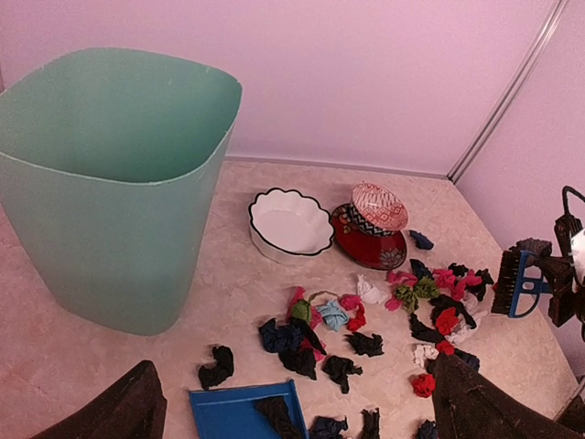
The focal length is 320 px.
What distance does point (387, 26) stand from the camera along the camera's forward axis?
0.533m

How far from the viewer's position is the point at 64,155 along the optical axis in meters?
0.305

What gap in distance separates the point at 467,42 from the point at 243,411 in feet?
2.721

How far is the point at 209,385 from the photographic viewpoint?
324mm

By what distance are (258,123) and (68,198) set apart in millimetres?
499

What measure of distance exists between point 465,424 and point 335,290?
419 mm

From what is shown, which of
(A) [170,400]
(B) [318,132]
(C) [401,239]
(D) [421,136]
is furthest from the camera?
(D) [421,136]

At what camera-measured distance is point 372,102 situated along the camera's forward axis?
2.190ft

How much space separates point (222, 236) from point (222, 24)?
0.347m

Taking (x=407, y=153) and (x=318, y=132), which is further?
(x=407, y=153)

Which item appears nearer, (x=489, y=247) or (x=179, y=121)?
(x=179, y=121)

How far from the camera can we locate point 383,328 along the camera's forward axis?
0.466 meters

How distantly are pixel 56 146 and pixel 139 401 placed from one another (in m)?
0.328

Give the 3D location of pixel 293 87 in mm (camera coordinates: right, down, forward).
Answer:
(2, -254, 587)

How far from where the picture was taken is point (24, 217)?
0.604 feet

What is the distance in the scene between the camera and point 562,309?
298 mm

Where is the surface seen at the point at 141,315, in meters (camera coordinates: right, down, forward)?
(-0.153, 0.098, 0.295)

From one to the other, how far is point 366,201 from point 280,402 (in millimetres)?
410

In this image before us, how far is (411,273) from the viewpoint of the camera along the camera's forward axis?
0.569 m

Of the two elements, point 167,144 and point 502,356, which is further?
point 502,356

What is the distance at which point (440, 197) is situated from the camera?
81.7cm

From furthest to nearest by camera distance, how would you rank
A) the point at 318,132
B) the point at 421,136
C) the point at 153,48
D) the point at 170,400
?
1. the point at 421,136
2. the point at 318,132
3. the point at 153,48
4. the point at 170,400

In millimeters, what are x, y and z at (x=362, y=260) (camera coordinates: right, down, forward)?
(120, 69, 540)
